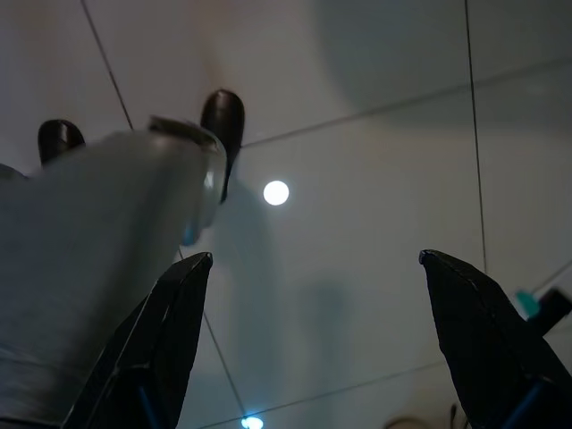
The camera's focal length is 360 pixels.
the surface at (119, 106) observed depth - 66.4cm
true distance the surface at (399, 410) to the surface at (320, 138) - 74.6cm
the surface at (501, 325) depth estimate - 7.6cm
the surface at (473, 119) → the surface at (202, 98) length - 58.3cm
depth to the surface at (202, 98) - 68.6cm
